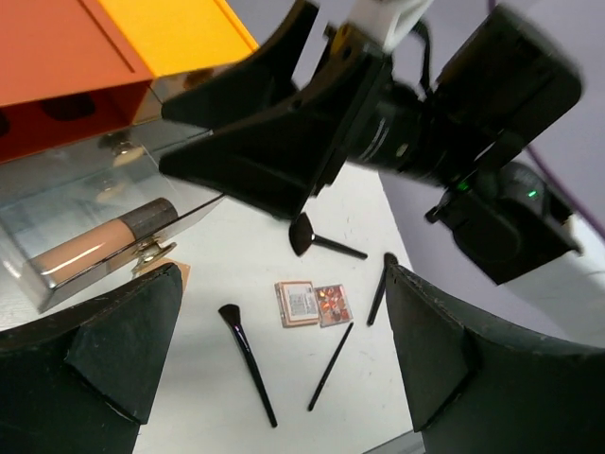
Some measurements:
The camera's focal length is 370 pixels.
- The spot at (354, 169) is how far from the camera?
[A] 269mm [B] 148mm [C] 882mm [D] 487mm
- C
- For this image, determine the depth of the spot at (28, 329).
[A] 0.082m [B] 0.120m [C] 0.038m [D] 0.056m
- A
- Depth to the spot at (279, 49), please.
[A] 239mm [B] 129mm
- A
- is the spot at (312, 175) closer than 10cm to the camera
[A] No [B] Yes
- A
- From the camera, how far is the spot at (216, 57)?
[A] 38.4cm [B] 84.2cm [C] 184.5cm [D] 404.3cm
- A
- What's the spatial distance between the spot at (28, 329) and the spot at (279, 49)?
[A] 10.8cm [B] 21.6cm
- B
